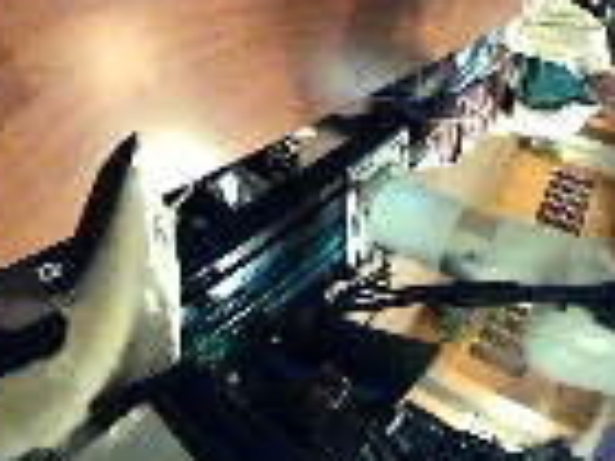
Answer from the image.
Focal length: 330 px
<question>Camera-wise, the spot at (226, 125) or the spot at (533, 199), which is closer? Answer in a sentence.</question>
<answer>The nearer one is the spot at (226, 125).</answer>
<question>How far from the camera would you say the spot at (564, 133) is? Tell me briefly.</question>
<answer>About 97.8 centimeters.</answer>
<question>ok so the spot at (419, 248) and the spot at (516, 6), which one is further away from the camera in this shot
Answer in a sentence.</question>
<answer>That would be the spot at (516, 6).</answer>
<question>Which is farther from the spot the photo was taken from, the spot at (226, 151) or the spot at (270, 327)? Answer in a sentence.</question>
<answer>It would be the spot at (270, 327).</answer>
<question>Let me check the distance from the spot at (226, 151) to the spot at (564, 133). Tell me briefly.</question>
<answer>Just about 127.2 centimeters.</answer>
